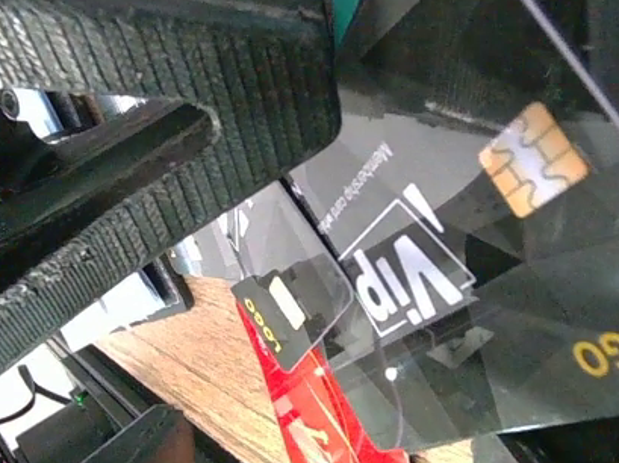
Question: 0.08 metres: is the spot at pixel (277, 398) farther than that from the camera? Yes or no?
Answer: Yes.

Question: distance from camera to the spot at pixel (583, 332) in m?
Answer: 0.066 metres.

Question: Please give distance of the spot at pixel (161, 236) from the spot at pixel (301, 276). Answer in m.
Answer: 0.045 metres.

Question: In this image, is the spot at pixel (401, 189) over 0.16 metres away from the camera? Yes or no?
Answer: No.

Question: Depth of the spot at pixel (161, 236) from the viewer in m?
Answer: 0.077 metres.

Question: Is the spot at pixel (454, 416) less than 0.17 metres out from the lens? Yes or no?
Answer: Yes.

